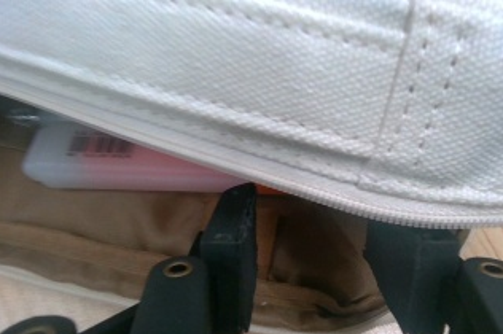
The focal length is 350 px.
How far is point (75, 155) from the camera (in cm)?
12.2
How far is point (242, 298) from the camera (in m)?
0.07
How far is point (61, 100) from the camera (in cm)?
7.1
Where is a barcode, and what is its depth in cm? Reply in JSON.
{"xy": [93, 143], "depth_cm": 12.4}
